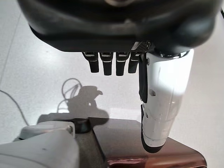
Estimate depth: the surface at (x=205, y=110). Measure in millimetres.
Looks like 849 millimetres.
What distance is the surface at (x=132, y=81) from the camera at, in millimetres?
I'd say 705 millimetres.
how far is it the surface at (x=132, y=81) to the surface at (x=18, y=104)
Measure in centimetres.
It's about 57.2 centimetres.
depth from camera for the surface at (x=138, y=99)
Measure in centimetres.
Approximately 68.8 centimetres.
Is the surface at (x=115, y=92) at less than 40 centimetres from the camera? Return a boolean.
False
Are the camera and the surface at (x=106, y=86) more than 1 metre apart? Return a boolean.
False
